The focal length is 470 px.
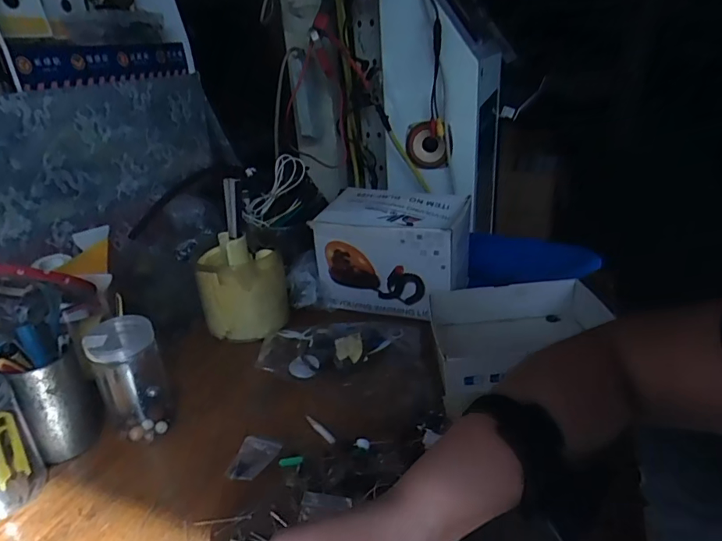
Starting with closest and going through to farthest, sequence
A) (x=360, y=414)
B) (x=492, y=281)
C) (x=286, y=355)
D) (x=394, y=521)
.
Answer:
(x=394, y=521) < (x=360, y=414) < (x=286, y=355) < (x=492, y=281)

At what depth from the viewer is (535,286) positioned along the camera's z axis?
2.096 feet

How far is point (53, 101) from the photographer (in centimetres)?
61.5

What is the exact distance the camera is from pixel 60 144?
0.626m

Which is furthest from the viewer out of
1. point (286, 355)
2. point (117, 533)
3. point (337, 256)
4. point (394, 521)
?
point (337, 256)

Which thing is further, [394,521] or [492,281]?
[492,281]

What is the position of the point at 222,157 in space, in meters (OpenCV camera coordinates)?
(-0.262, -0.213, 0.890)

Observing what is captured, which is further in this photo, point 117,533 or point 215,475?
point 215,475

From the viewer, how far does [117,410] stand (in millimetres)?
508

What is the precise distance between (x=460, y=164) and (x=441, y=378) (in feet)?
1.152

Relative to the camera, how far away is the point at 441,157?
77.0 centimetres

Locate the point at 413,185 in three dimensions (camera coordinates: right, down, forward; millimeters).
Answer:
(91, -148, 824)

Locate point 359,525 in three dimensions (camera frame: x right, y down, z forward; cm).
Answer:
(-0.1, 14.1, 26.1)

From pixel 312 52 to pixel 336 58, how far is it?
44mm

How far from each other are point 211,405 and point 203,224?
0.330 m

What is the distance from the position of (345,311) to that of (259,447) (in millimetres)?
282

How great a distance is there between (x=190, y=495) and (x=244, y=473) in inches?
1.99

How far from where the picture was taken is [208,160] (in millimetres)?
869

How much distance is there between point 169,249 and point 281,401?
0.372 metres

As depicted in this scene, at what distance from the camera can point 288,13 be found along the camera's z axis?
0.784m

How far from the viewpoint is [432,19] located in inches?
28.57

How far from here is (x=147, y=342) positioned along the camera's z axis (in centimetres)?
48.4

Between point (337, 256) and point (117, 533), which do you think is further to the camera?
point (337, 256)
